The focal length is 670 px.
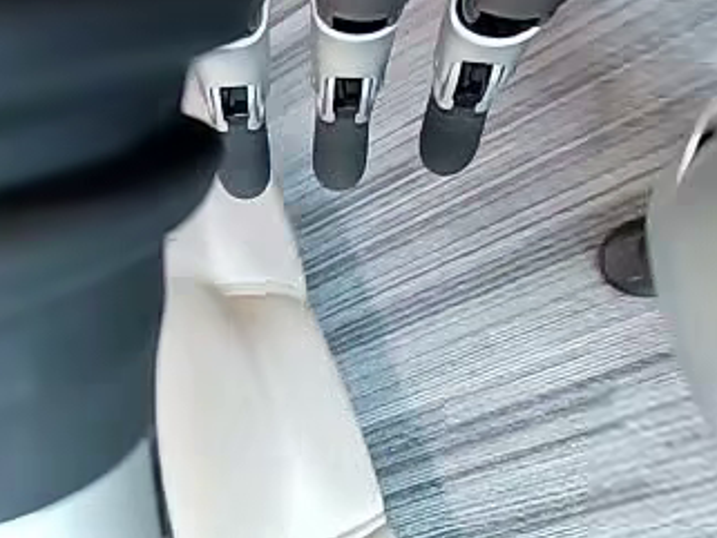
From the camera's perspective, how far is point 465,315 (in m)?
0.617

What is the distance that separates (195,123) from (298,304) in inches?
20.86

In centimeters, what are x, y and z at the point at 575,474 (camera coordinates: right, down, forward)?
(17.8, 17.0, 59.5)

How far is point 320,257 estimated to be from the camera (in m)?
0.661

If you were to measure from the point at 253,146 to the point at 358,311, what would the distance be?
0.495 metres

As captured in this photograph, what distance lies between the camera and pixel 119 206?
5.8 cm

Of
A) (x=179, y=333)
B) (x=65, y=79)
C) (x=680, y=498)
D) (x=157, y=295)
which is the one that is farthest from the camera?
(x=680, y=498)

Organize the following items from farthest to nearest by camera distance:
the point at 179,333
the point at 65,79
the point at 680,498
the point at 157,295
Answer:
the point at 680,498
the point at 179,333
the point at 157,295
the point at 65,79

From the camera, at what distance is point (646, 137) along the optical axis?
1.844 ft

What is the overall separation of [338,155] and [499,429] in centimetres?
47.5

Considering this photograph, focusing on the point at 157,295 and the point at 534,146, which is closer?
the point at 157,295

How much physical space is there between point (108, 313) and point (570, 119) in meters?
0.570

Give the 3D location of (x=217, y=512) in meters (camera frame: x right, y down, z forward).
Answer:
(-0.080, 0.138, 0.385)

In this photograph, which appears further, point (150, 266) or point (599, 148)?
point (599, 148)

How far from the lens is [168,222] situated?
2.53 inches

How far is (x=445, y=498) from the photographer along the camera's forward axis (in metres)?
0.630

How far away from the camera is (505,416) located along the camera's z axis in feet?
2.000

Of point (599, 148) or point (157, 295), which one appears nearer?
point (157, 295)

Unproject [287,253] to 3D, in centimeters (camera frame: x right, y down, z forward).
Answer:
(-6.6, -1.4, 62.3)

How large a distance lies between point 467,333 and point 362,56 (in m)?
0.482

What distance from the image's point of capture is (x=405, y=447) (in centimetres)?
64.0

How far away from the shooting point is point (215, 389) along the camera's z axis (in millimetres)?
429

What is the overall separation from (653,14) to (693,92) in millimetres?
71
